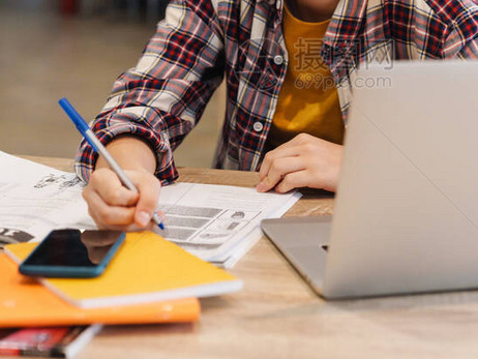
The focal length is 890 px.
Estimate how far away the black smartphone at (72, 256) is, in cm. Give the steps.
Edges: (19, 271), (125, 233)
Real size across the line of sight: about 11.2 cm
Size in pixels = sqrt((125 - 19)^2 + (271 - 233)^2) = 113 px
Depth = focal length * real size / size in pixels = 890 * 11.2 / 113 = 88.2 cm
